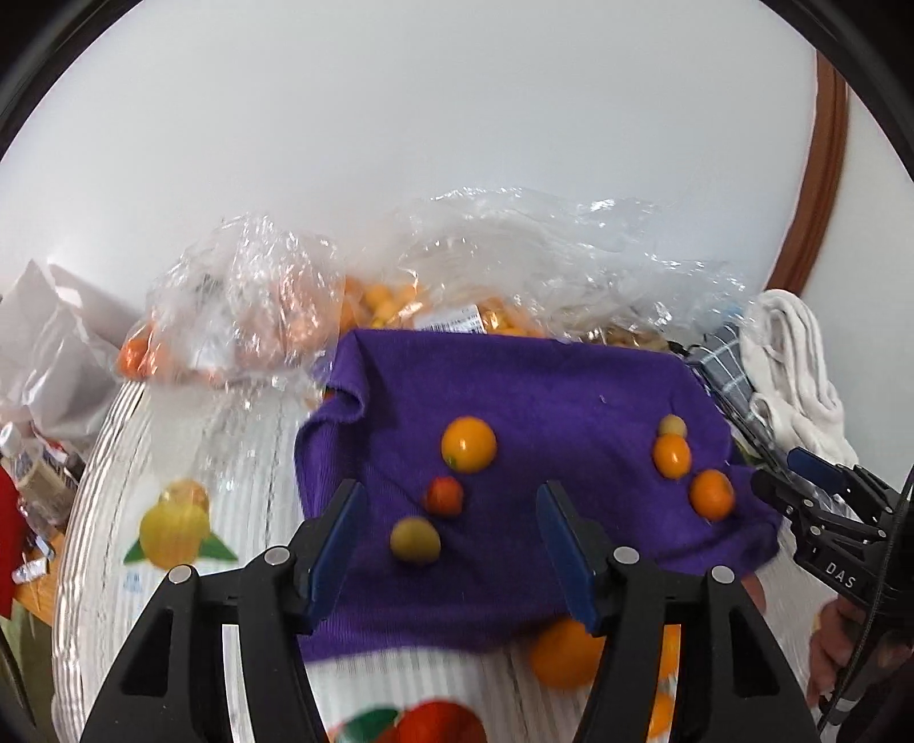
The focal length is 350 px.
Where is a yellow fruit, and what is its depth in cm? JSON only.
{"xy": [172, 530], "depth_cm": 15.5}
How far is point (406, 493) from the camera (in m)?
0.202
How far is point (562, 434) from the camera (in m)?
0.257
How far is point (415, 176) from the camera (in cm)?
28.5
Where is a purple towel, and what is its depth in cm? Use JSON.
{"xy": [576, 414], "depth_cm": 27.6}
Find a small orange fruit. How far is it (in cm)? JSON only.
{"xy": [468, 442], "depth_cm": 20.8}
